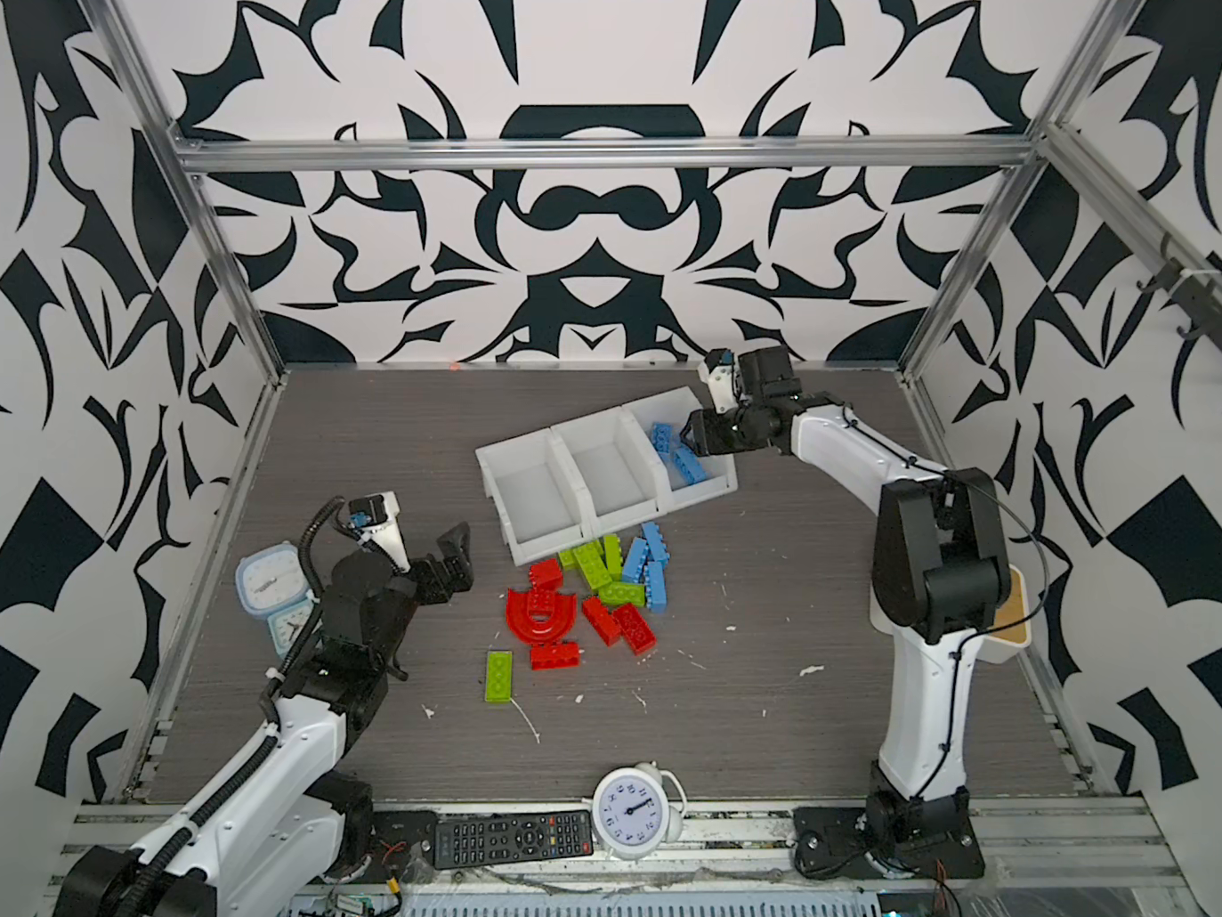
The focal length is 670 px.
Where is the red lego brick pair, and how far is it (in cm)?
(625, 622), 91.2 cm
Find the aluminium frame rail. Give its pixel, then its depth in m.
(181, 152), 0.939 m
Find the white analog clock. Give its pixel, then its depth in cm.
(637, 809), 75.7 cm
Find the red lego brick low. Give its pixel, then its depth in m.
(563, 653), 0.888 m
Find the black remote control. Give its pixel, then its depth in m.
(459, 840), 0.742 m
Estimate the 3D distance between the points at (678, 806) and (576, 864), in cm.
13.4
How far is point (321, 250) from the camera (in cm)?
109.6
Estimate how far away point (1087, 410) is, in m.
0.875
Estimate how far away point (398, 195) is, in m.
1.025
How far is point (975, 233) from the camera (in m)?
1.064
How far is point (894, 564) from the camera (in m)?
0.585
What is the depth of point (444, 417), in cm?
121.5
